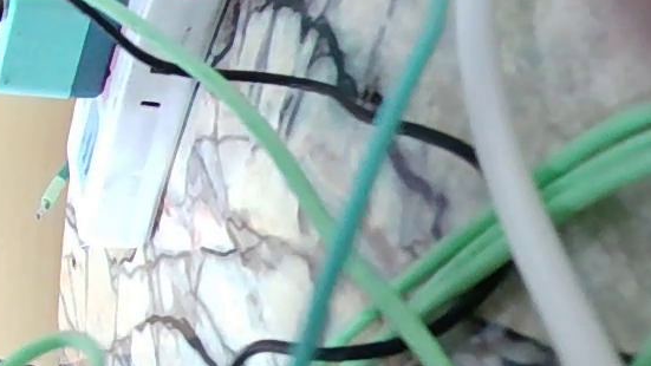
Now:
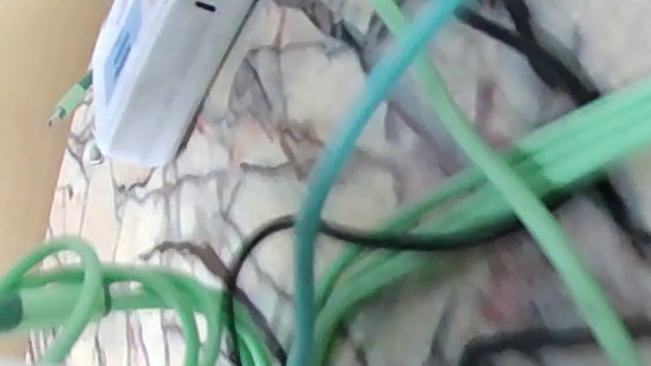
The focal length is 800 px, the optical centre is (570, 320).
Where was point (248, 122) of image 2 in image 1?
[201, 208]
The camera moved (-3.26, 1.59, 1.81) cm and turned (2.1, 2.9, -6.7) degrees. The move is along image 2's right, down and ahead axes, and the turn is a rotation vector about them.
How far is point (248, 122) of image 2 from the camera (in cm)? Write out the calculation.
Same point in image 1: (201, 208)
Lens distortion: too large to triangulate
Estimated depth ≈ 21.3 cm
